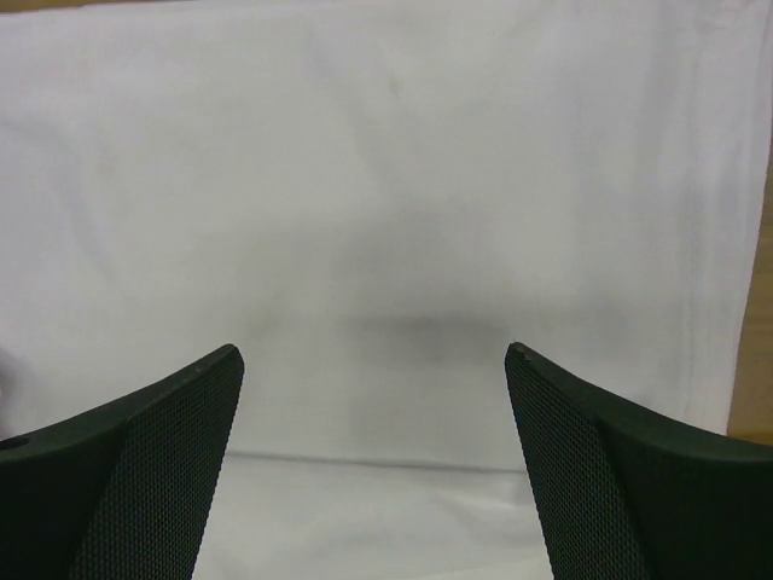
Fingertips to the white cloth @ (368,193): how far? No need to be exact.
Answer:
9 cm
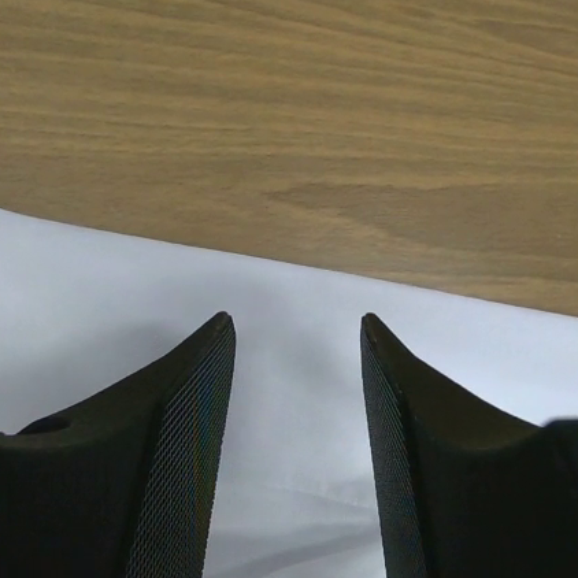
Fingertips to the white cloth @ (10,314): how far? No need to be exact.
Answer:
9 cm
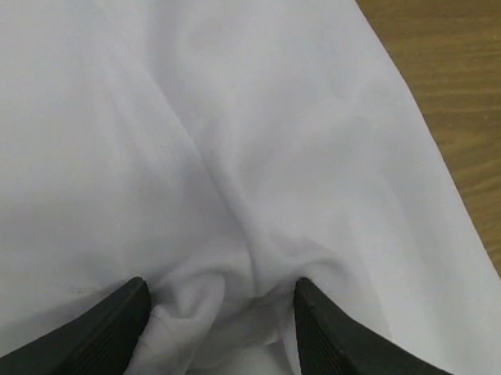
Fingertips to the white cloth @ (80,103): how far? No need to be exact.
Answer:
7 cm
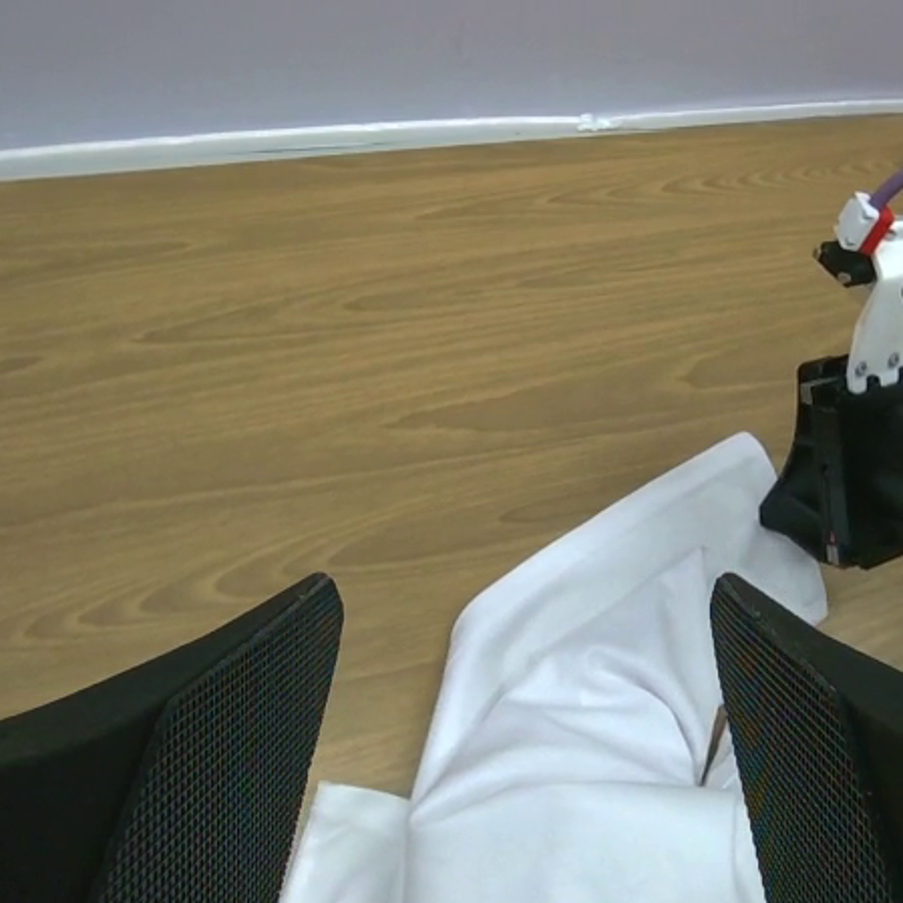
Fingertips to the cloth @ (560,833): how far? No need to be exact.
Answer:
20 cm
